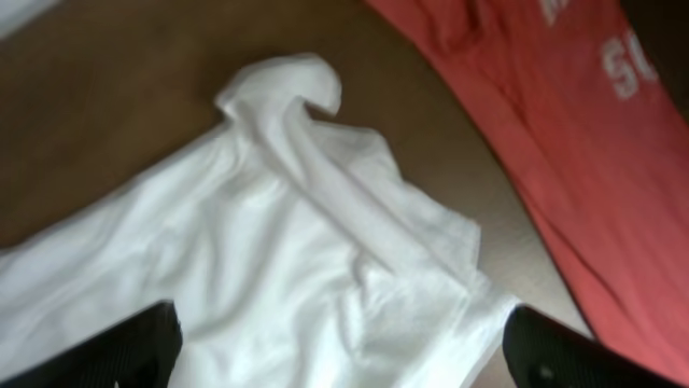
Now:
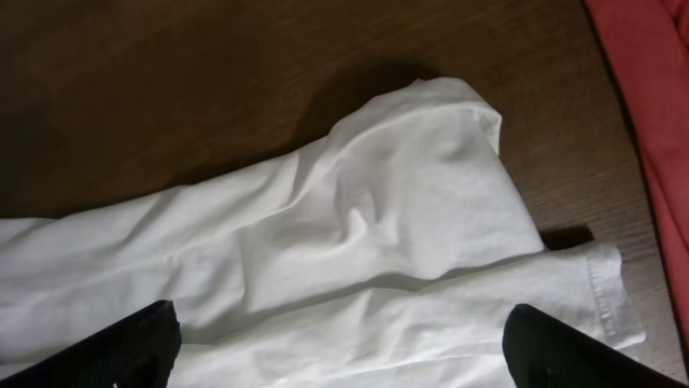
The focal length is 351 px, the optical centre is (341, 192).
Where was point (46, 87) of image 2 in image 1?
[41, 214]
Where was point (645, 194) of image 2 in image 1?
[515, 188]
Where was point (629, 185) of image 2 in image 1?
[504, 185]
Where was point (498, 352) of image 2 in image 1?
[455, 324]
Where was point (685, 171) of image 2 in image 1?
[531, 170]
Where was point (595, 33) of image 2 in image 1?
[457, 93]
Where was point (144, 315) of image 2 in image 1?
on the gripper
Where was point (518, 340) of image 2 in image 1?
on the gripper
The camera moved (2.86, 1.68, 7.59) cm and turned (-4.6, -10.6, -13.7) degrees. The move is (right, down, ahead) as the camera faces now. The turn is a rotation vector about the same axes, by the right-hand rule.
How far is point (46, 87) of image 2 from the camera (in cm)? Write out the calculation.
Same point in image 1: (41, 214)
Lens distortion: small
With the camera's turn undone = (41, 214) rotated by (4.6, 10.6, 13.7) degrees = (143, 129)
Shift in x = 143 - 46 = 97 px
Pixels from centre = 143 - 341 = -198 px
Depth = (focal length * move right - pixels from centre * move ahead) / shift = (351 * 2.86 - (-198) * 7.59) / 97 = (1003.86 - (-1502.82)) / 97 = 2506.68 / 97 = 25.8 cm
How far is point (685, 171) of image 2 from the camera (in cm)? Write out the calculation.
Same point in image 1: (531, 170)
Lens distortion: small
With the camera's turn undone = (531, 170) rotated by (4.6, 10.6, 13.7) degrees = (629, 197)
Shift in x = 629 - 685 = -56 px
Pixels from centre = 629 - 341 = 288 px
Depth = (focal length * move right - pixels from centre * move ahead) / shift = (351 * 2.86 - 288 * 7.59) / (-56) = (1003.86 - 2185.92) / (-56) = -1182.06 / (-56) = 21.1 cm
